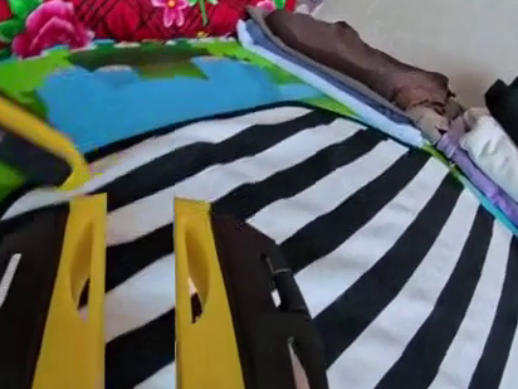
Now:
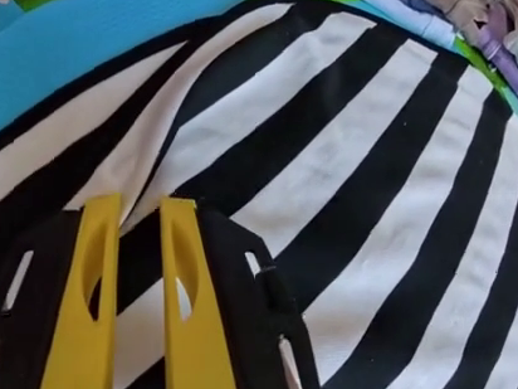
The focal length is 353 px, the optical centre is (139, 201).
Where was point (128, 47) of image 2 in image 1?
[202, 115]
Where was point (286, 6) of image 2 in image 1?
[305, 111]
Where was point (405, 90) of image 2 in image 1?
[381, 165]
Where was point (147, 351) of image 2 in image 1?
hidden
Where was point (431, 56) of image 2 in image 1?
[404, 150]
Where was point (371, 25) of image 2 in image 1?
[362, 128]
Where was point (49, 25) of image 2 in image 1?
[158, 91]
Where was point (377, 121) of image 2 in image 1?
[362, 176]
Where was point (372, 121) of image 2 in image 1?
[358, 176]
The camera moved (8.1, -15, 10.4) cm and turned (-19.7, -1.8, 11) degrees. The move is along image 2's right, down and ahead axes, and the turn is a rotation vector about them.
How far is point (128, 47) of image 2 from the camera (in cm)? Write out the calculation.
Match in image 1: (202, 115)
Lens distortion: too large to triangulate
Depth by eye ≈ 28.7 cm
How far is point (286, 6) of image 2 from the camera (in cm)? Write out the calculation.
Match in image 1: (305, 111)
Lens distortion: too large to triangulate
Depth by eye ≈ 29.9 cm
